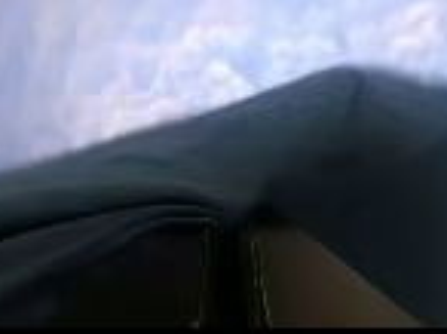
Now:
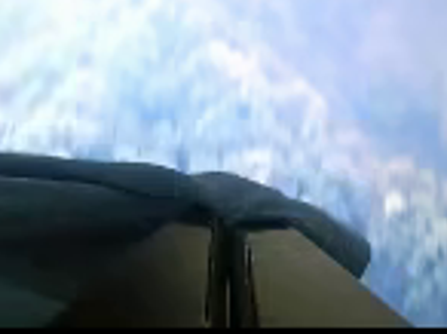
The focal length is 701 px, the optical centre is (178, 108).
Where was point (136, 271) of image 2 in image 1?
on the gripper
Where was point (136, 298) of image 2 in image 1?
on the gripper
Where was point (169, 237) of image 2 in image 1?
on the gripper
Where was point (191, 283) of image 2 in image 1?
on the gripper
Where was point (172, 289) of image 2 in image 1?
on the gripper
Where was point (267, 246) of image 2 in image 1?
on the gripper
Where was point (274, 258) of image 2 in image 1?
on the gripper
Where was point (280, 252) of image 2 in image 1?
on the gripper
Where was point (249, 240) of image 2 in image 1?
on the gripper
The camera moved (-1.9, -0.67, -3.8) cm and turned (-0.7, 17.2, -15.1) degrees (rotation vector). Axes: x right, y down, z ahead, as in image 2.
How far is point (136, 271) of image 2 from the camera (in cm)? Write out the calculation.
Match in image 1: it moves with the camera, so can't triangulate
Depth ≈ 11.8 cm
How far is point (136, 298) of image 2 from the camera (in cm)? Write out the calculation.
Match in image 1: it moves with the camera, so can't triangulate
Depth ≈ 10.8 cm
